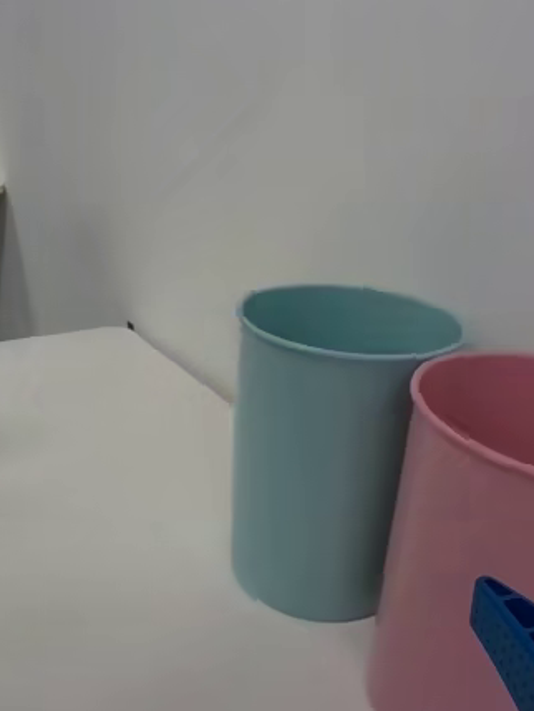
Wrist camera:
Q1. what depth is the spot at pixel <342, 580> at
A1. That's 47.4 centimeters.

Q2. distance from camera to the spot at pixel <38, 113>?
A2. Close to 129.7 centimeters.

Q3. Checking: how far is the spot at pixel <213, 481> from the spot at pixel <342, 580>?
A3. I get 22.1 centimeters.

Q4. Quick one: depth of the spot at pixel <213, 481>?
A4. Estimated at 66.1 centimeters.

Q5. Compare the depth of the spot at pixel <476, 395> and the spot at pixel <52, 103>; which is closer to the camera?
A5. The spot at pixel <476, 395> is closer to the camera.

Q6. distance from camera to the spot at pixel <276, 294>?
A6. I'd say 53.2 centimeters.

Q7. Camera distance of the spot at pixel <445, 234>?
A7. Roughly 52.8 centimeters.

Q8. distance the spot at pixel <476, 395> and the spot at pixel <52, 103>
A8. They're about 108.7 centimeters apart.

